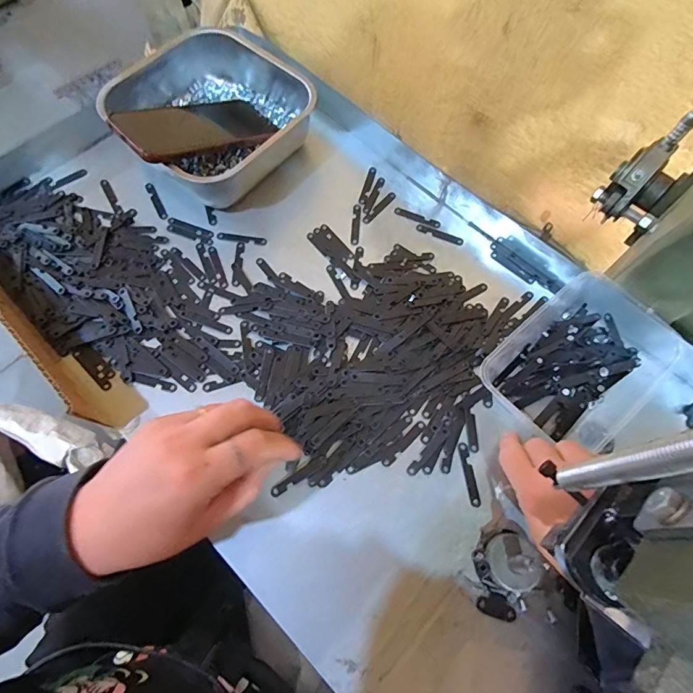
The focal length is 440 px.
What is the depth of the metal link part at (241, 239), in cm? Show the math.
Opposite edges: (216, 236), (267, 242)
True span ≈ 5.4 cm
Span in the image = √((267 − 216)² + (242 − 236)²) = 51 px
Depth = focal length × true span / span in the image = 440 × 5.4 / 51 = 46.6 cm
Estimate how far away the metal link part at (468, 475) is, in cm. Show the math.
Opposite edges: (461, 442), (476, 507)
True span ≈ 5.6 cm
Span in the image = √((476 − 461)² + (507 − 442)²) = 67 px
Depth = focal length × true span / span in the image = 440 × 5.6 / 67 = 36.8 cm
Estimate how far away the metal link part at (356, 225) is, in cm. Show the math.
Opposite edges: (357, 204), (353, 246)
True span ≈ 4.5 cm
Span in the image = √((357 − 353)² + (246 − 204)²) = 42 px
Depth = focal length × true span / span in the image = 440 × 4.5 / 42 = 47.1 cm
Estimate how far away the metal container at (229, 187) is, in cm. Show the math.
Opposite edges: (150, 54), (273, 170)
True span ≈ 18.7 cm
Span in the image = √((273 − 150)² + (170 − 54)²) = 169 px
Depth = focal length × true span / span in the image = 440 × 18.7 / 169 = 48.7 cm
